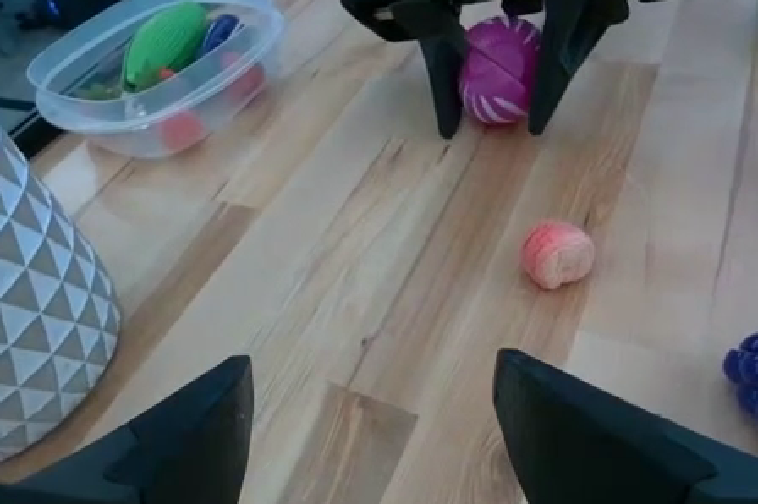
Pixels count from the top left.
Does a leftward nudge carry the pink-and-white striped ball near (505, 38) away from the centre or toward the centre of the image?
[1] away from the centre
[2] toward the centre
[2] toward the centre

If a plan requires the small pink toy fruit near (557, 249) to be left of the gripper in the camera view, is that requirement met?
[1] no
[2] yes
[1] no

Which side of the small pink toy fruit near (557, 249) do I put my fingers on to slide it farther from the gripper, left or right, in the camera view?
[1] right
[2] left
[2] left

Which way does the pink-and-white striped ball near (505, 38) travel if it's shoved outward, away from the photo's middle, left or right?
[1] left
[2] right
[2] right

